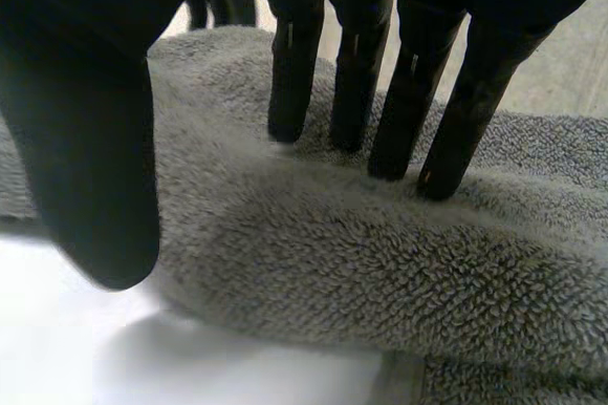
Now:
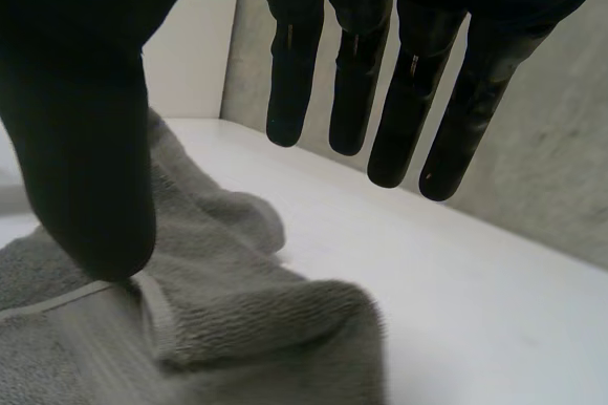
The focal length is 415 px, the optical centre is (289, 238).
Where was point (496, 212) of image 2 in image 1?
out of view
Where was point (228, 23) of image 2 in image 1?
out of view
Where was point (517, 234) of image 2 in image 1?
out of view
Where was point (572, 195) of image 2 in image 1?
out of view
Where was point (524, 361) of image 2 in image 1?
out of view
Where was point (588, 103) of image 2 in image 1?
out of view
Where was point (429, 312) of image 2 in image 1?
out of view
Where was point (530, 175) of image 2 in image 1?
out of view
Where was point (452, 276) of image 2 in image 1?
out of view
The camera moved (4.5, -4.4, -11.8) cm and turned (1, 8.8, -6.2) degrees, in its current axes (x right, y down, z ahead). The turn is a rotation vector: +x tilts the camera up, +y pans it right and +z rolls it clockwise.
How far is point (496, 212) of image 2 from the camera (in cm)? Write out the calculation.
Same point in image 1: out of view, so can't triangulate
Estimated depth ≈ 67.5 cm
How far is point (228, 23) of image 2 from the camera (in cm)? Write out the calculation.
Same point in image 1: out of view, so can't triangulate
Estimated depth ≈ 90.1 cm
